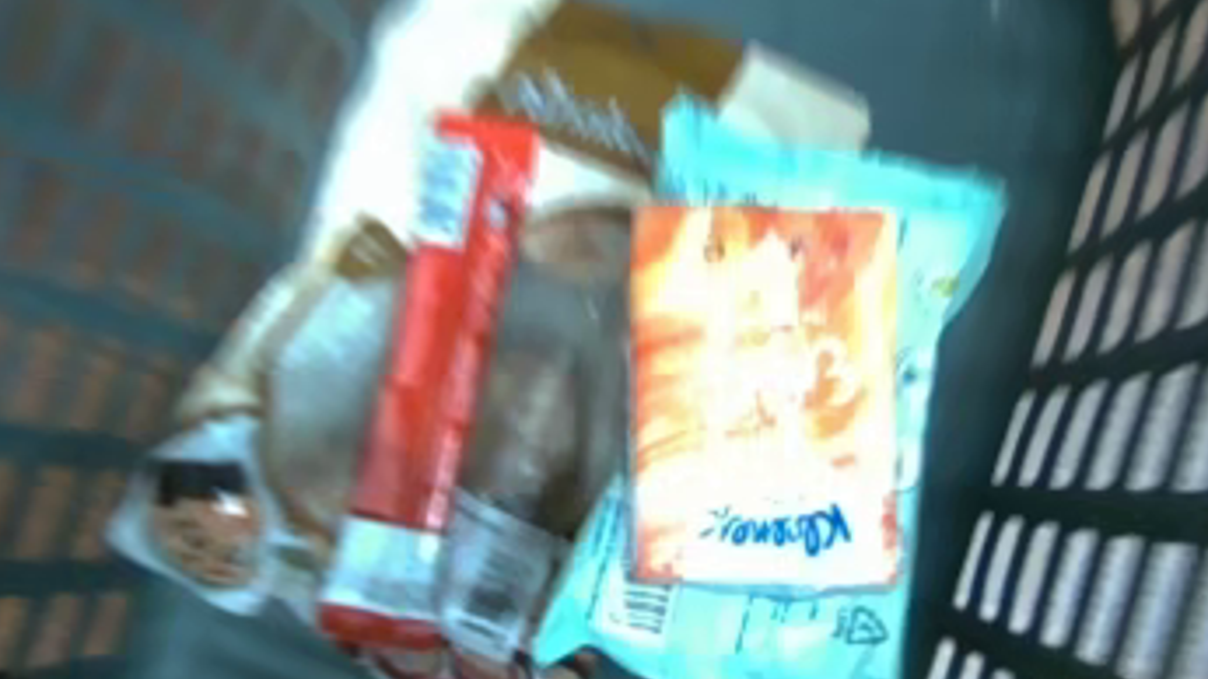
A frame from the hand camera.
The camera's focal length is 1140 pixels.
camera range to the orange packet at pixel (758, 281) = 225 mm.
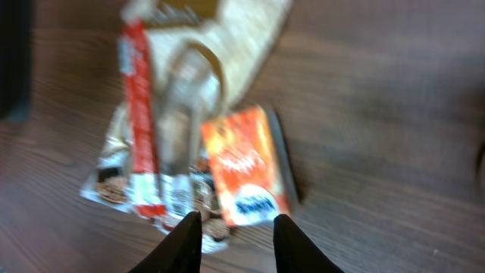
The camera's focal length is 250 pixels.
camera range to the orange packet at pixel (245, 158) = 161 mm.
